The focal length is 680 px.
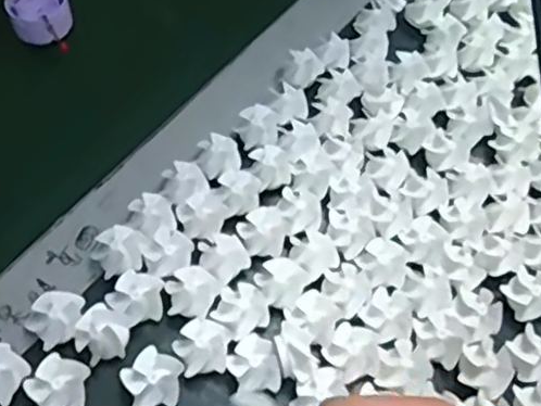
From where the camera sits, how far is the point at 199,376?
41.0 cm

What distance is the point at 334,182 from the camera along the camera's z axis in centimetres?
46.6

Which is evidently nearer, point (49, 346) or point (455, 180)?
point (49, 346)

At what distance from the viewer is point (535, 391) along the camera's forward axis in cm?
40.5

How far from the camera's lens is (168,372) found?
15.78 inches

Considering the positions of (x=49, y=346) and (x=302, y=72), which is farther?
(x=302, y=72)

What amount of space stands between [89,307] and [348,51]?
0.887 ft

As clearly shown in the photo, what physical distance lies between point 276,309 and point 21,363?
15.2cm

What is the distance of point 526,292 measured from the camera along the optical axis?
0.432 metres

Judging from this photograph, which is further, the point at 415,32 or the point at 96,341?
the point at 415,32

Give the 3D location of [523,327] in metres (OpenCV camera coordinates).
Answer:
(0.158, 0.077, 0.433)

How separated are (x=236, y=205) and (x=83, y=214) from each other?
10.2 cm

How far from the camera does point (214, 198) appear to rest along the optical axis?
0.456 m

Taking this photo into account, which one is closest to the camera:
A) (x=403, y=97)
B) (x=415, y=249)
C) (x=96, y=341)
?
(x=96, y=341)

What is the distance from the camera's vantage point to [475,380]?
407 mm

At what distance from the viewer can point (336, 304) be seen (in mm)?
423

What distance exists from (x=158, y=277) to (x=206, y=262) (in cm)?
3.2

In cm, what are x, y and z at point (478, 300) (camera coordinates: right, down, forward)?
(13.0, 6.0, 43.1)

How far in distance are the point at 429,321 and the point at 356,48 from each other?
0.223 m

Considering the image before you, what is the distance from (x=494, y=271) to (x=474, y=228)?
0.099ft

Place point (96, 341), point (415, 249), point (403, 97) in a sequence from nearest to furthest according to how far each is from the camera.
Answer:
point (96, 341) < point (415, 249) < point (403, 97)

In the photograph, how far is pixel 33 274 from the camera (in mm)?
440

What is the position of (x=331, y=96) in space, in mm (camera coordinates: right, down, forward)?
(45, -79, 496)
